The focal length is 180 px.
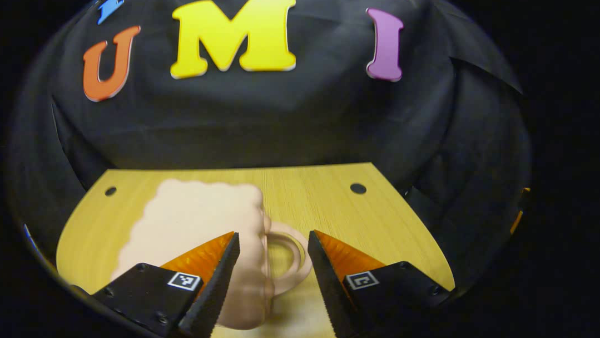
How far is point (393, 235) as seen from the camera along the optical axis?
0.359m

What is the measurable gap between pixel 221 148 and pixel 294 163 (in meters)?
0.239

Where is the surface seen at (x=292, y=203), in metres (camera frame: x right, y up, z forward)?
(-0.017, -0.097, 0.429)

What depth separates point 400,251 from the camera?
1.048 feet

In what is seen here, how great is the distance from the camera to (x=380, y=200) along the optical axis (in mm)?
455

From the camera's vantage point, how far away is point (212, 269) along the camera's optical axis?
0.080 m

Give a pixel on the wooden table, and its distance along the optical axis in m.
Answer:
[323, 196], 0.458 m

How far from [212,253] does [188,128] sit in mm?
451

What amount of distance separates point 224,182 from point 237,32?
47.0 cm

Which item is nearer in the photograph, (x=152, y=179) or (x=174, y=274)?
(x=174, y=274)

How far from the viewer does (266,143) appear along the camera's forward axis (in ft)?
1.654

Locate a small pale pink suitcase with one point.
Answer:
(189, 224)

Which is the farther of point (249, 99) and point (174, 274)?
point (249, 99)

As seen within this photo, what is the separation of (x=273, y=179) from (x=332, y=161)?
0.708 ft

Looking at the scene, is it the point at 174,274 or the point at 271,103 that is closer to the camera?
the point at 174,274

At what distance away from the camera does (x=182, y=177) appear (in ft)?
1.521

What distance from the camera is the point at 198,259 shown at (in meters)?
0.086

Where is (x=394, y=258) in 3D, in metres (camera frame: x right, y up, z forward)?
(0.219, -0.227, 0.306)

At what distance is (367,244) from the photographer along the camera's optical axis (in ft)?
1.111
